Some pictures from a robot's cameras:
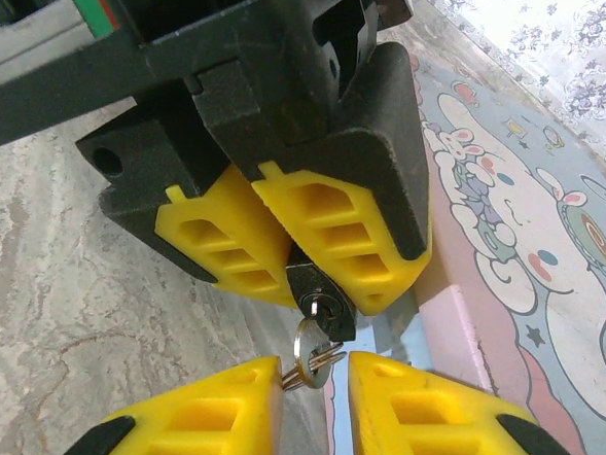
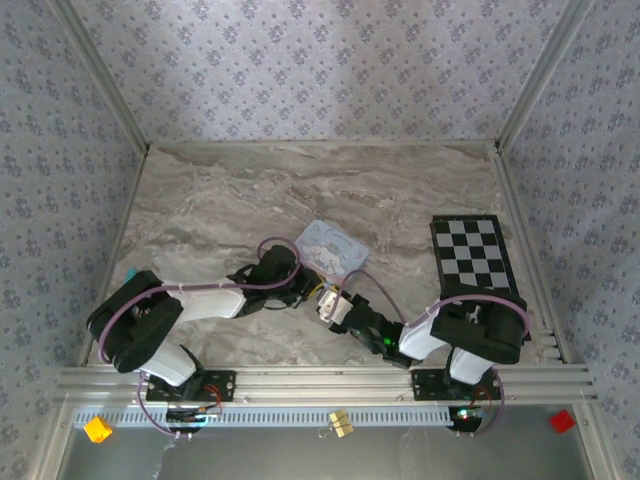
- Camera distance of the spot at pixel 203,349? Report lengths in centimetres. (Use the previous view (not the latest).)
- Approx. 13.8 centimeters.
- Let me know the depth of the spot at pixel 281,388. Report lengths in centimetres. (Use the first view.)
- Approx. 9.1 centimeters.
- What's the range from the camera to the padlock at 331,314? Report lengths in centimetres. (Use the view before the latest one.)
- Approx. 9.3 centimeters.
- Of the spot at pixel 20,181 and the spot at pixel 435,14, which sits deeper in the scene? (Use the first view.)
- The spot at pixel 435,14.
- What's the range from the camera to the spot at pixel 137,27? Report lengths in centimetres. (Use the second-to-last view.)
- Approx. 5.1 centimeters.
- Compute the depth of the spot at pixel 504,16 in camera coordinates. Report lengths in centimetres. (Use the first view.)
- Approx. 51.1 centimeters.
